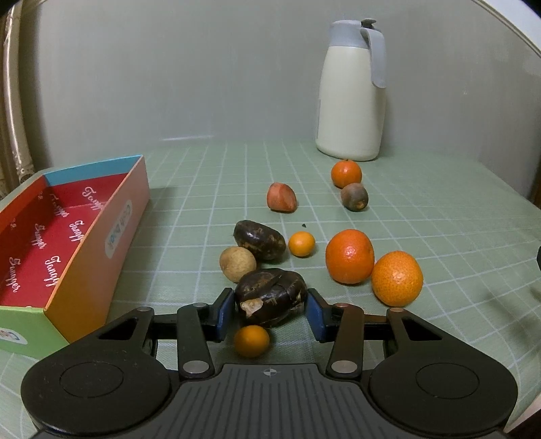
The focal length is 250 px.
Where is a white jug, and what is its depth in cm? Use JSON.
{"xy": [352, 87], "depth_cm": 35.1}
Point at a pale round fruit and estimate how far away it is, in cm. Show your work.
Location: (237, 261)
Opposite edges: (222, 272), (250, 252)
Size in pixels = √((250 − 222)² + (272 − 252)²) = 34 px
Physical size ≈ 2.4 cm
Distance = focal length × physical size / size in pixels = 250 × 2.4 / 34 = 17.6 cm
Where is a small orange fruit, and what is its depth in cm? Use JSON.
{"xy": [397, 275], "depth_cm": 14.9}
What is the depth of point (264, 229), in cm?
18.8
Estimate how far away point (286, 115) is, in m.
0.501
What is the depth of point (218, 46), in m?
0.408
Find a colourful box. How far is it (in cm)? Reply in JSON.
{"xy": [68, 226], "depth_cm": 23.3}
